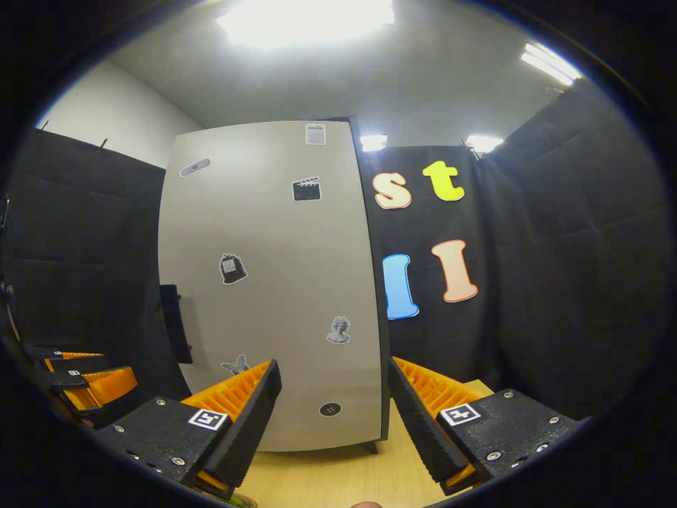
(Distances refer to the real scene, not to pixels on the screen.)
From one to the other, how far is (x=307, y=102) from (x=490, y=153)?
180.8cm

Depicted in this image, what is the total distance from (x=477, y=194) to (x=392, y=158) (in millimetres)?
449

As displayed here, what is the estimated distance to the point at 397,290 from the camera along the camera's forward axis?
2.646ft

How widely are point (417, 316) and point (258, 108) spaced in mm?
2463

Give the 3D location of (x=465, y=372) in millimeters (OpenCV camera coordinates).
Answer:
(500, 514, 655)

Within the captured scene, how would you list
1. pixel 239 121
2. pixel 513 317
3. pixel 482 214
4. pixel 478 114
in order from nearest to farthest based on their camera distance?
pixel 513 317, pixel 482 214, pixel 478 114, pixel 239 121

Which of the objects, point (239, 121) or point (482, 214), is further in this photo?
point (239, 121)

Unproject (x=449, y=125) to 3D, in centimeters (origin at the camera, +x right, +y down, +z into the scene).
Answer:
(115.5, -149.7, 174.1)

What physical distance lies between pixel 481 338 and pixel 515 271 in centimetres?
31.6

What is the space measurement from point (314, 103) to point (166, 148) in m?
1.61

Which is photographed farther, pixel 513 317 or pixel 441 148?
pixel 441 148

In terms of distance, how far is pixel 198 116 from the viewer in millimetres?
1670

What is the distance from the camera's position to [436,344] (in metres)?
0.72

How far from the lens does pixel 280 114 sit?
1.86 metres

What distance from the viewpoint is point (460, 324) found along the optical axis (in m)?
0.72

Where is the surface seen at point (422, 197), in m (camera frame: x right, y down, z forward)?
(0.367, -0.277, 0.900)

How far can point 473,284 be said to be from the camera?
2.440 ft

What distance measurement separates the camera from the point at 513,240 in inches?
26.44

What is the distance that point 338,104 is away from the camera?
173.1 cm

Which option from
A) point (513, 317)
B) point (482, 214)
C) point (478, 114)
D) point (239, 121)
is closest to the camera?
point (513, 317)

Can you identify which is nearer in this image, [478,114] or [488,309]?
[488,309]

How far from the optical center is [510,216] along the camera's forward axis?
2.260ft

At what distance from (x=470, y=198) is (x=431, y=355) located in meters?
0.75
